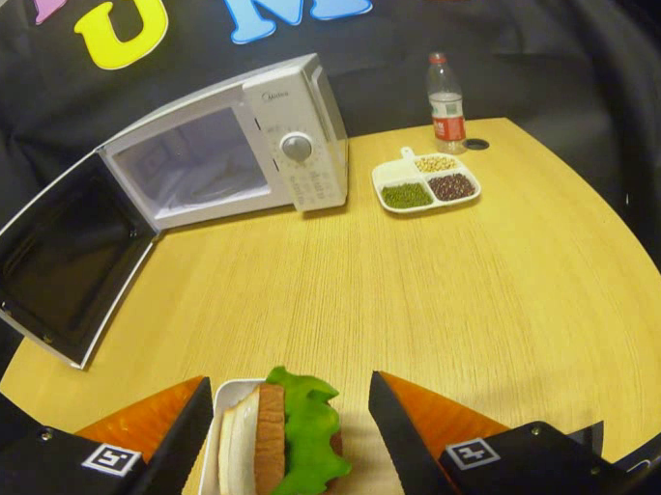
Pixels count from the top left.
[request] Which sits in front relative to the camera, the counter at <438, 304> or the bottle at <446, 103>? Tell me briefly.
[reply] The counter is closer to the camera.
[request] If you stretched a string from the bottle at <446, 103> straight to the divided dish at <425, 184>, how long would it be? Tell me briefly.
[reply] Straight line: 18.7 cm.
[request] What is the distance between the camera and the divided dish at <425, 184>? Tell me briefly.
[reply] About 46.6 cm.
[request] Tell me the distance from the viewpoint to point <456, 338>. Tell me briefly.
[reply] Point <456, 338> sits about 27.0 cm away.
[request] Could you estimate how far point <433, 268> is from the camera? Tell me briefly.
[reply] The depth is 34.7 cm.
